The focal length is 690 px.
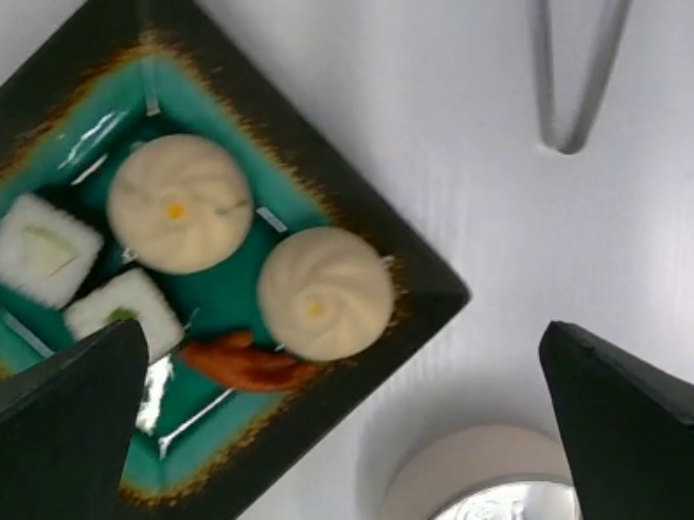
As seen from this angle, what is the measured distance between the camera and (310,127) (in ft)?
0.97

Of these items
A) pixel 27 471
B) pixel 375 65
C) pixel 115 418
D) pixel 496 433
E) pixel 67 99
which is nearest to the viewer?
pixel 27 471

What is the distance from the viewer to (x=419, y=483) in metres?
0.32

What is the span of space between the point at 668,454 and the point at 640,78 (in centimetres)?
27.2

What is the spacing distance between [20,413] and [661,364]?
1.090 ft

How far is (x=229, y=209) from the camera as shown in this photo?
28.6cm

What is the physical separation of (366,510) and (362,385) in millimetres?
82

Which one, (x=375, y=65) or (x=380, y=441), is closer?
(x=375, y=65)

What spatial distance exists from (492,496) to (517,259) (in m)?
0.12

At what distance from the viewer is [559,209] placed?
0.33 meters

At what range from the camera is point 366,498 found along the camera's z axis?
356mm

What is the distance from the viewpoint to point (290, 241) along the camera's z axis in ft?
0.97

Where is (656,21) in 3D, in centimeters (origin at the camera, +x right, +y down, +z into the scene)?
(14.6, -11.2, 31.7)

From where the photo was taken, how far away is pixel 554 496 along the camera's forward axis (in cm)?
35.9

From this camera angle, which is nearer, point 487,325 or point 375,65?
point 375,65

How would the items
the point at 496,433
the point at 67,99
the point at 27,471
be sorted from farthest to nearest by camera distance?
the point at 496,433
the point at 67,99
the point at 27,471

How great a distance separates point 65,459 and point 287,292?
0.596ft

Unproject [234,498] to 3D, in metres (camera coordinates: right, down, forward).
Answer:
(-0.053, 0.113, 0.325)

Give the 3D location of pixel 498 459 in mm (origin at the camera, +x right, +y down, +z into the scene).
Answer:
(68, 90, 309)

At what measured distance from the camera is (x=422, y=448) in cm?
35.2

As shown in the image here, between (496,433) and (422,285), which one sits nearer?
(422,285)

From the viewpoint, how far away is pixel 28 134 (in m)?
0.29

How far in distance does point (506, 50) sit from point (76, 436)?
0.876 ft
